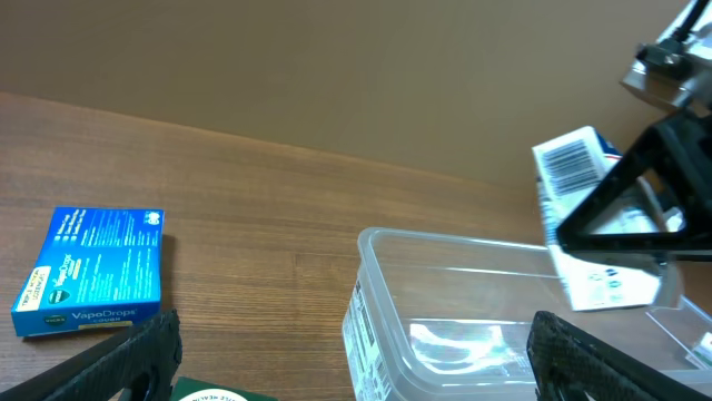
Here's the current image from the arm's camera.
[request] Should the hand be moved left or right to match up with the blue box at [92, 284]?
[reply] Left for the blue box at [92, 284].
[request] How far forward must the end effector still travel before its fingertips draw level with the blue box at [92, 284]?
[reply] Looks like 0.126 meters.
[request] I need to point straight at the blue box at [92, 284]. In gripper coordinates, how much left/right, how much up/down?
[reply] The alignment correction needed for the blue box at [92, 284] in the end effector's frame is 0.182 meters to the left and 0.089 meters down.
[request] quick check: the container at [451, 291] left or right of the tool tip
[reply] Right for the container at [451, 291].
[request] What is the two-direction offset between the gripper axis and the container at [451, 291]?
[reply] The gripper should go 0.089 meters to the right and 0.151 meters down.
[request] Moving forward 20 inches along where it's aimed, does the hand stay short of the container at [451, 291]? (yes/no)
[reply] No.
